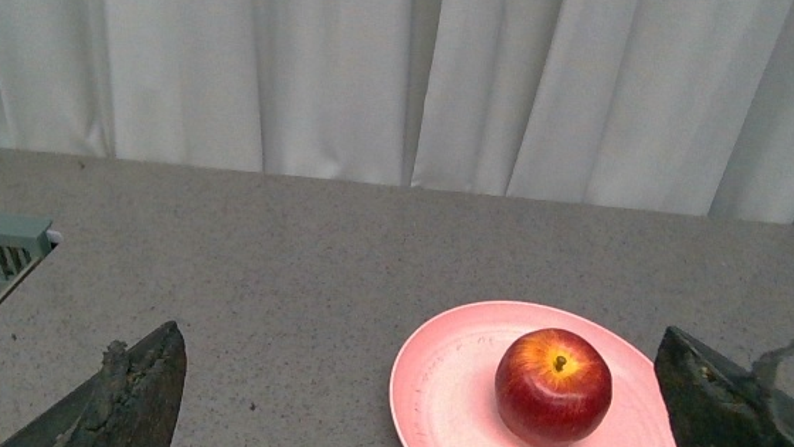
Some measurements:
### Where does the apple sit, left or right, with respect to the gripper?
right

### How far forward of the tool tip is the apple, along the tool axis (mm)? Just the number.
203

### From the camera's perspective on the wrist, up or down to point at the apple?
down

